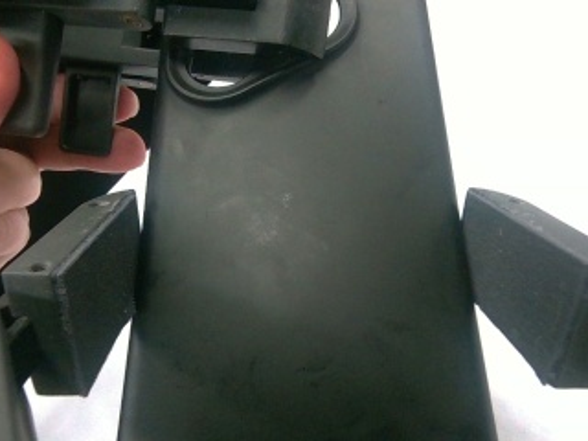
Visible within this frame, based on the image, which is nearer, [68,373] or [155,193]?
[68,373]

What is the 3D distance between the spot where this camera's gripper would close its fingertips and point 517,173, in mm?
144

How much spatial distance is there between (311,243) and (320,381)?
0.03 m

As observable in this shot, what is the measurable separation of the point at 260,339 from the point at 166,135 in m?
0.05

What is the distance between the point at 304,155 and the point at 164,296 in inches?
1.66

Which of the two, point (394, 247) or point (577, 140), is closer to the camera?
point (394, 247)

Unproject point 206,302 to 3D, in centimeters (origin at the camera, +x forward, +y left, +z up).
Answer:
(7.8, 1.7, -1.6)

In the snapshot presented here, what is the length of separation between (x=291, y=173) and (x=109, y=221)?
38 millimetres

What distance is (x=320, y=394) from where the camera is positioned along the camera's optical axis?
0.08m

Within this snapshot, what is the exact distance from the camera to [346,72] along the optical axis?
0.10 m

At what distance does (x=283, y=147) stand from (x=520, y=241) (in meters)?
0.05

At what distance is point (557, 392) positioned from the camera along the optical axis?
13.5 centimetres

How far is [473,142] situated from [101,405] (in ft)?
0.86

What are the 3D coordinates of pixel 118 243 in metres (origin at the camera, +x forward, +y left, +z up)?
(0.075, 0.034, -0.004)

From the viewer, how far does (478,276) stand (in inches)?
3.34

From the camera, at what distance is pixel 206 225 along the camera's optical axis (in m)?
0.08

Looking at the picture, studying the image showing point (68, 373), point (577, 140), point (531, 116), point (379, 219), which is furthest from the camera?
point (531, 116)

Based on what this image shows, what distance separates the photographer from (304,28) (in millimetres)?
89

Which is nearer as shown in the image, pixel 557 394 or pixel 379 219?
pixel 379 219

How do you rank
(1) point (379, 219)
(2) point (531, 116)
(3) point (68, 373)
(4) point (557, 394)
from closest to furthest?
(3) point (68, 373) < (1) point (379, 219) < (4) point (557, 394) < (2) point (531, 116)

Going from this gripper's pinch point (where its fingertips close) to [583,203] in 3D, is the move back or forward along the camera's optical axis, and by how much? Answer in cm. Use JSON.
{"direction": "forward", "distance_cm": 6.4}

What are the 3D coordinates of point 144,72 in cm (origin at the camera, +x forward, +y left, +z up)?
(13.9, 5.4, 5.3)

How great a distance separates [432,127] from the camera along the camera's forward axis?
9.4 centimetres

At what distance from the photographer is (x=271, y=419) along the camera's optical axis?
0.07 meters

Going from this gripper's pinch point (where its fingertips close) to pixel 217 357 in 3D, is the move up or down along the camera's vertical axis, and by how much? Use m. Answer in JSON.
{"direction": "down", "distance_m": 0.020}

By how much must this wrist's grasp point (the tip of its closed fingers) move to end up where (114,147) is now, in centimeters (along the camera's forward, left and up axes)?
(3.4, 7.0, 3.4)

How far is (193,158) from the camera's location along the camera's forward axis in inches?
3.44
